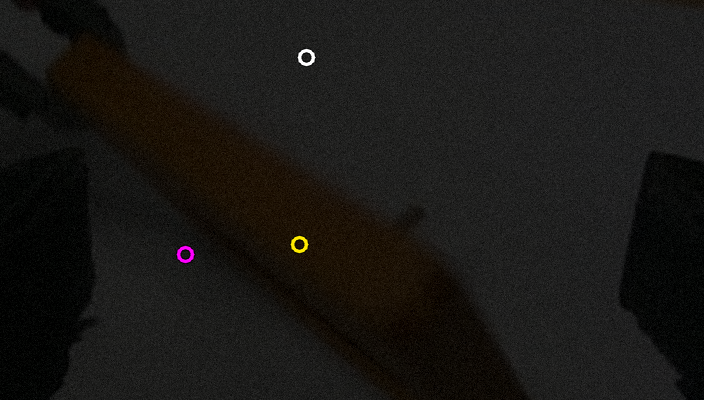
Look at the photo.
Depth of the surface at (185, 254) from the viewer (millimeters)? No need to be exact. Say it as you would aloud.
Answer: Three hundred twenty-three millimetres
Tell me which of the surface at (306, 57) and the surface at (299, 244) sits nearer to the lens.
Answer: The surface at (299, 244)
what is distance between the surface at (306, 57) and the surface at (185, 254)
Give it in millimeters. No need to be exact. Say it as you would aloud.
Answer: One hundred seventy-four millimetres
